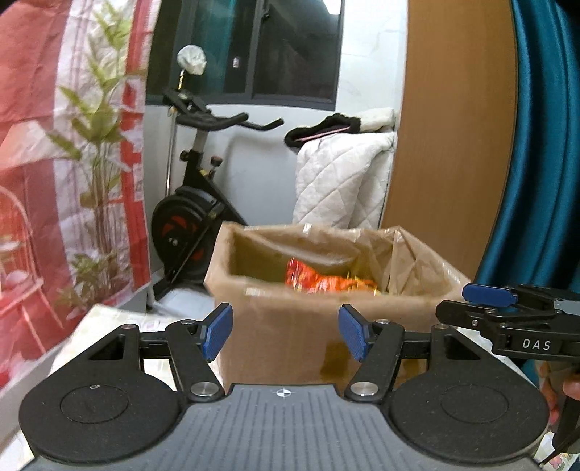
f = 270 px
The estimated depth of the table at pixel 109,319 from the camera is 0.489 m.
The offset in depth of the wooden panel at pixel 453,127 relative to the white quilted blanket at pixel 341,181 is -0.283 m.
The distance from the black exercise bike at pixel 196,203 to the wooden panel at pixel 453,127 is 1.101 m.
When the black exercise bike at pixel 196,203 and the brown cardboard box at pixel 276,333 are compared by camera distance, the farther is the black exercise bike.
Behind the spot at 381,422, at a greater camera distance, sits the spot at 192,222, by 1.259 m.
